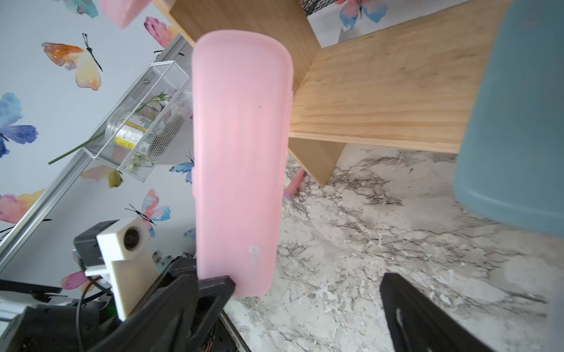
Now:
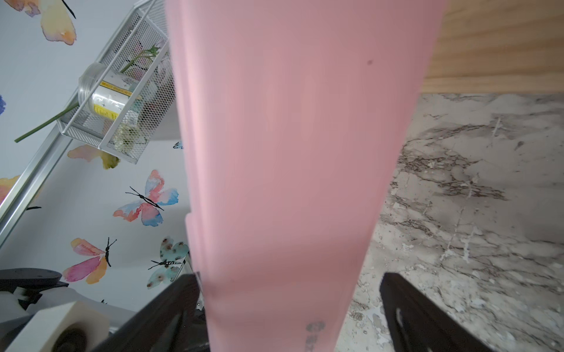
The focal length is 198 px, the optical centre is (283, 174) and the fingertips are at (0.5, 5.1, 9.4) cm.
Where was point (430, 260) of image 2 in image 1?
[359, 249]
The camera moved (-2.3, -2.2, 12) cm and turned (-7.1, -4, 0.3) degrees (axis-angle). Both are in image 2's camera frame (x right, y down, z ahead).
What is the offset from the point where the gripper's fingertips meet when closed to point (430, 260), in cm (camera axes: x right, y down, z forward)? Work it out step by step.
Same point in image 1: (359, 249)
Lens distortion: small
Without the rotation = (359, 249) rotated by (7.1, 4, -0.3) degrees = (372, 223)
Shift in x = 372 - 430 = -58 px
Pixels from centre = 372 - 283 = 89 px
Depth = (focal length · move right - pixels from centre · move ahead) / shift = (198 · (-2.3) - 89 · 12) / (-58) = (-455.4 - 1068) / (-58) = -1523.4 / (-58) = 26.3 cm
Right of the camera ≈ 19.7 cm
Down from the camera ≈ 10.7 cm
Offset = (right, down, depth) - fingertips = (19.7, 10.7, 26.3) - (0.5, 5.1, 9.4) = (19.2, 5.6, 16.9) cm
Between the fingers? no
